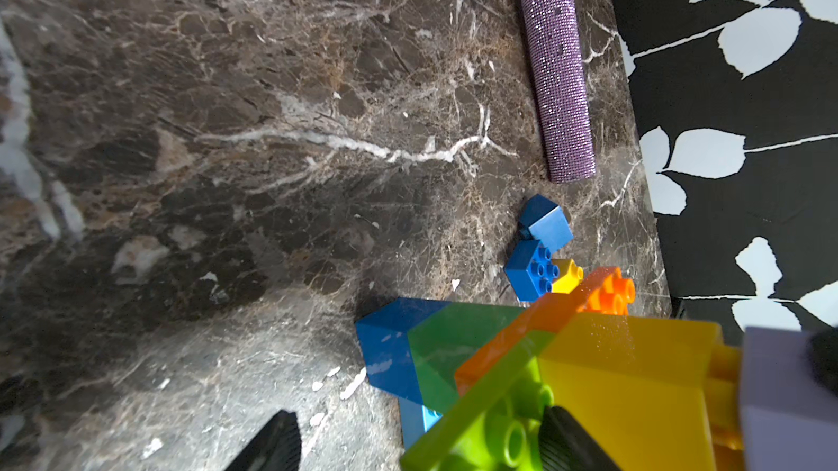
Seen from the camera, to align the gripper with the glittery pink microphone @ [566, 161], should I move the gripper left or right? right
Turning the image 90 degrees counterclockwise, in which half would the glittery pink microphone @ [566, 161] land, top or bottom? top
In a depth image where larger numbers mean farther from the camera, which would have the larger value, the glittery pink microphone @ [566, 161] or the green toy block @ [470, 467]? the glittery pink microphone
